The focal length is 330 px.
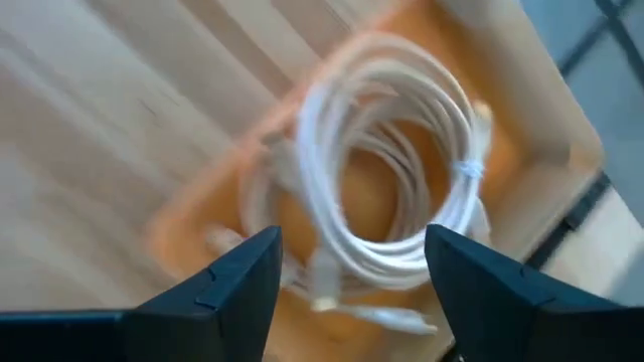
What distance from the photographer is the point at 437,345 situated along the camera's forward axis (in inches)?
8.94

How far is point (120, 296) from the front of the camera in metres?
0.218

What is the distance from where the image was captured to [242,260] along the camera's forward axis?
0.077 m

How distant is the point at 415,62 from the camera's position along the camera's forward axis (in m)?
0.210

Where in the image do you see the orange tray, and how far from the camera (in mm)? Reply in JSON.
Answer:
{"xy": [544, 131], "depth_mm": 254}

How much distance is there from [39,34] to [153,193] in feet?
0.369

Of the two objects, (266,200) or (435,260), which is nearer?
(435,260)

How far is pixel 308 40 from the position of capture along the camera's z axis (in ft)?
0.775

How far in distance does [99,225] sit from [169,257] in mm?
48

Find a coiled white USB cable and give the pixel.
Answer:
(387, 176)

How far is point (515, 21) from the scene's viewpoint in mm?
214

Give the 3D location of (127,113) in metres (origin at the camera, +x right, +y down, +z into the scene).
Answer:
(-0.130, -0.045, 0.208)

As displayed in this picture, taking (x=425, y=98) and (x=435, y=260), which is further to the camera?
(x=425, y=98)

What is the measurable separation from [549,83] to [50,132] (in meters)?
0.331

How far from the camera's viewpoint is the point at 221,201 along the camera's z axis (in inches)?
9.00

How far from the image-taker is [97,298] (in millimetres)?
214

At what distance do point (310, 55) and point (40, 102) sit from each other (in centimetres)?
17.2

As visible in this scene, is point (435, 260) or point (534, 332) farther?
point (435, 260)

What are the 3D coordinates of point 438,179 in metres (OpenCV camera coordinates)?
(0.088, -0.002, 0.260)
